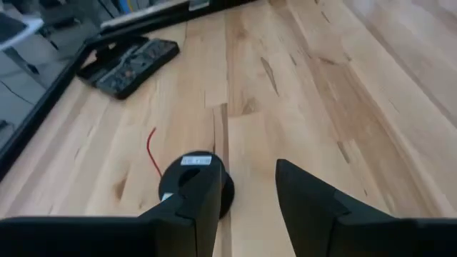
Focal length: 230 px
How much should the claw move across and up or down to aim at the black reel @ (173, 175)?
A) left: 66 millimeters / up: 64 millimeters B) left: 66 millimeters / down: 64 millimeters C) right: 66 millimeters / down: 64 millimeters D) right: 66 millimeters / up: 64 millimeters
B) left: 66 millimeters / down: 64 millimeters
Would the hand remain short of the black reel @ (173, 175) following a 50 millimeters forward move along its axis?
A) Yes B) No
A) Yes
